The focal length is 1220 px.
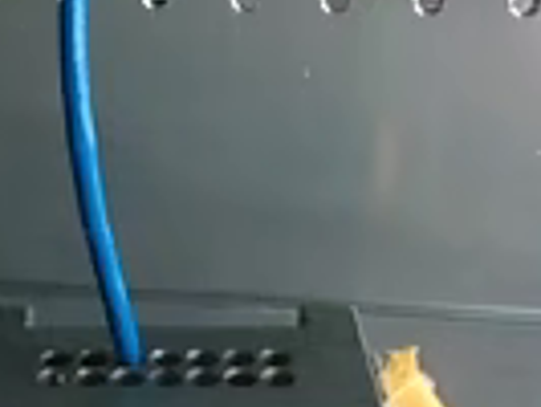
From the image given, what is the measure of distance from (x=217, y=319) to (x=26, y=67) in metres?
0.074

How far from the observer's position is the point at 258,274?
0.285 metres

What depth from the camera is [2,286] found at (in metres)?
0.290

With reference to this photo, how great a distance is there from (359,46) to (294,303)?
60 millimetres

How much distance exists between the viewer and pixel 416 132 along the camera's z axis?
0.910 feet

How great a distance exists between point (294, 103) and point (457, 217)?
0.146 ft

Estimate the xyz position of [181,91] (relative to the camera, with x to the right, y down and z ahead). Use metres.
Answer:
(-0.020, -0.026, 0.279)

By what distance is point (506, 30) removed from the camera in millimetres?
272

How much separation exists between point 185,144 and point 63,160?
2.9 cm

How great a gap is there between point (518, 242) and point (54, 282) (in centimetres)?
10.7

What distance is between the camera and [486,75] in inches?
10.81

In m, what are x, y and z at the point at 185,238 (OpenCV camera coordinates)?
(-0.020, 0.008, 0.285)

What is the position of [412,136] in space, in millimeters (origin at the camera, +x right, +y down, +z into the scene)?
(31, -15, 277)

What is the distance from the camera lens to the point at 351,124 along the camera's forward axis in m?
0.278

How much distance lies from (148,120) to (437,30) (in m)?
0.067

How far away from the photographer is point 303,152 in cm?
28.0

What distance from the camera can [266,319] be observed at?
287 mm

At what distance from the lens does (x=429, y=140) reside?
278 mm
